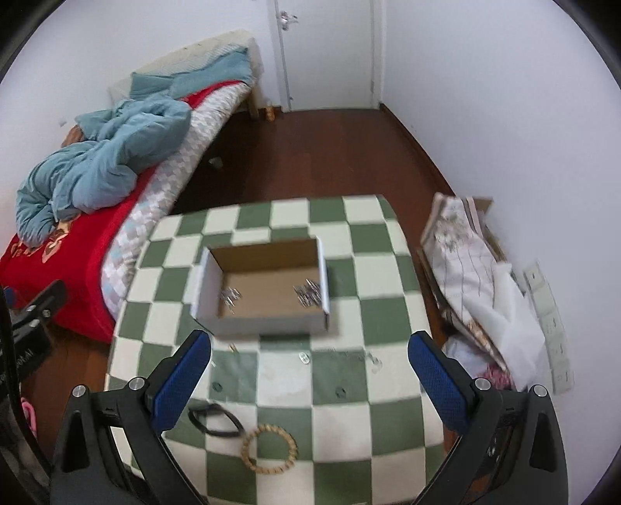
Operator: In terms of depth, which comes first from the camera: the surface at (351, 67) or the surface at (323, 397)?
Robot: the surface at (323, 397)
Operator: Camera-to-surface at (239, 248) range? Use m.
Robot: ~0.361 metres
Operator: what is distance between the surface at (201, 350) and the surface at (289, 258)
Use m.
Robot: ~0.297 metres
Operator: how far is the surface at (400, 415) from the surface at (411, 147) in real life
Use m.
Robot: ~1.738 metres
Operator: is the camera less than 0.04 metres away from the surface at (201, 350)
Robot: nope
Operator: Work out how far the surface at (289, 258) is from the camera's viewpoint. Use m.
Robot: ~0.387 metres
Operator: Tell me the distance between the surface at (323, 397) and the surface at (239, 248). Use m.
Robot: ~0.251 metres
